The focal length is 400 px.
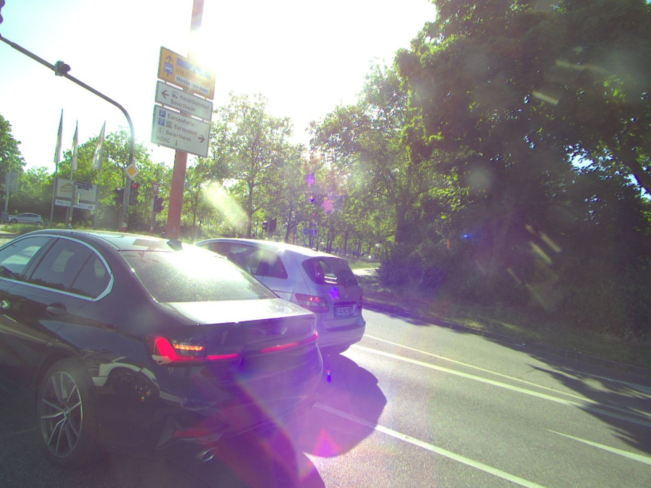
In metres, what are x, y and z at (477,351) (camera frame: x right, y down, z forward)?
(3.15, 2.15, 8.35)

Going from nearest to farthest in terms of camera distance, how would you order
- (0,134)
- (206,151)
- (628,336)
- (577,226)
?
(628,336)
(206,151)
(577,226)
(0,134)

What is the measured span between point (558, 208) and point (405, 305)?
7.24 meters

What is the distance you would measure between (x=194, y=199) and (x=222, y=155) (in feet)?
69.6

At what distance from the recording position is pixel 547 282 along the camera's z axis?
13.0 meters

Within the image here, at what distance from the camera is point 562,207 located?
15.2 m

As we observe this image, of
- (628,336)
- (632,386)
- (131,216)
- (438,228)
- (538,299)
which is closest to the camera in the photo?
(632,386)

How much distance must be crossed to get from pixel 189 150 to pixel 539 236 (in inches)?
576

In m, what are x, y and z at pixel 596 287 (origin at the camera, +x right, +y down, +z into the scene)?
(8.25, 1.28, 12.42)

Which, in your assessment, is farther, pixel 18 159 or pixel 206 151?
pixel 18 159

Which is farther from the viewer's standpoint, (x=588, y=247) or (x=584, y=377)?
(x=588, y=247)

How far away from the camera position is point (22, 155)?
57043mm

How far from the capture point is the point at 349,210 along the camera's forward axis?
109ft

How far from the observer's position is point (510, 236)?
16518 millimetres

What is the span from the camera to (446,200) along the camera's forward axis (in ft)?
48.5

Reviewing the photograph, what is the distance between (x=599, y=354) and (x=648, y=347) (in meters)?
2.17

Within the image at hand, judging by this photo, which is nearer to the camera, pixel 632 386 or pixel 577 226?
pixel 632 386

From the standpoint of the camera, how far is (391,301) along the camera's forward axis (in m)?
14.5

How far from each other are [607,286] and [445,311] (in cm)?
453

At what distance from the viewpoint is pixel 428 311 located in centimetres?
1280

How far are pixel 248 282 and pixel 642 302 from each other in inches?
469

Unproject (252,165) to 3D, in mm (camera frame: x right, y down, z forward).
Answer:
(-6003, -6165, 32968)

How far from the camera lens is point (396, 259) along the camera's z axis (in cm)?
1858
